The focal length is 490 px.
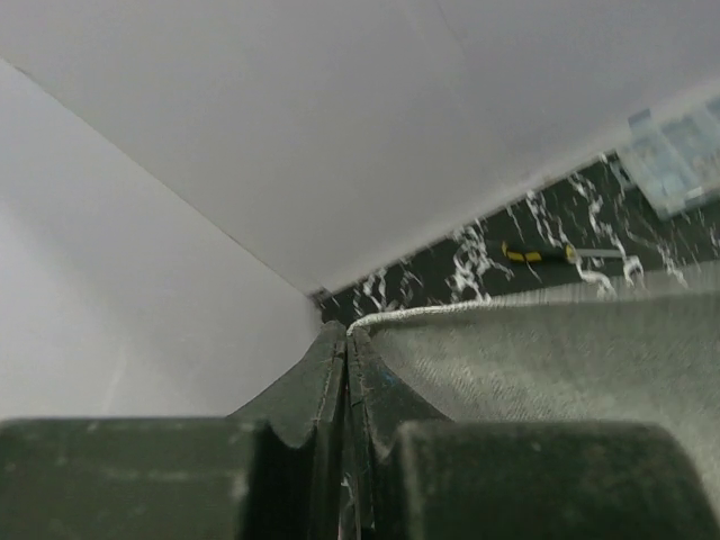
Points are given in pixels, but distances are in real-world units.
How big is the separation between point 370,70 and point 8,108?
38.7 centimetres

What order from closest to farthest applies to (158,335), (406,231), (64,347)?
(64,347) → (158,335) → (406,231)

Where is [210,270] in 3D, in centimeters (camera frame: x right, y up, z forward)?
(-19.7, -0.1, 64.2)

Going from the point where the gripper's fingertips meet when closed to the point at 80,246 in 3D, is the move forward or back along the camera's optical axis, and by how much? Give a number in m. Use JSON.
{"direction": "forward", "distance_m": 0.323}

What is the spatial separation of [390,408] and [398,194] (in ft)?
2.152

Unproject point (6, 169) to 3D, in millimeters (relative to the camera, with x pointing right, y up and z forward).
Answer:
(-327, 93, 441)

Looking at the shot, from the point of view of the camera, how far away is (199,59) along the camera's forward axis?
54.8 cm

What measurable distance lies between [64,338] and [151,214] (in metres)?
0.221

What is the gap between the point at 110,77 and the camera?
546 millimetres

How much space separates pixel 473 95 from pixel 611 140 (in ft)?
0.693

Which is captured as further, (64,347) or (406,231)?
(406,231)

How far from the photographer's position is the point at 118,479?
0.031 metres

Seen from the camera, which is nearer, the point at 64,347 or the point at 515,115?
the point at 64,347

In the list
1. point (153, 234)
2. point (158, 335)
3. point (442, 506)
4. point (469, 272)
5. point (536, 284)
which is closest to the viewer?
point (442, 506)

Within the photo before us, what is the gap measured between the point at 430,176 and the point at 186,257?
1.161 ft

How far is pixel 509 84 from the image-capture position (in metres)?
0.616

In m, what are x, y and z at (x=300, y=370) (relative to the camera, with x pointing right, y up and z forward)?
(-0.012, -0.021, 0.102)

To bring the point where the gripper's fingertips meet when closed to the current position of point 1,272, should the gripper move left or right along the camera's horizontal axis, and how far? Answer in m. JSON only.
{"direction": "left", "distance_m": 0.289}

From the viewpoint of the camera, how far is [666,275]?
21.21 inches

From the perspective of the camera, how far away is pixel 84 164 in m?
0.534

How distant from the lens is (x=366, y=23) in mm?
542

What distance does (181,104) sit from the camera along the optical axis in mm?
581

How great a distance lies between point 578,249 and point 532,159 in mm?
160

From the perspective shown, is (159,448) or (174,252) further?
(174,252)

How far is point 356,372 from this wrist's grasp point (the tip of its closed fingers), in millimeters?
46

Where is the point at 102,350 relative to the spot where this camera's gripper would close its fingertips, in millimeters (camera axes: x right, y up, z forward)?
(-231, -54, 289)

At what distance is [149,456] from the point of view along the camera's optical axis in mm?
32
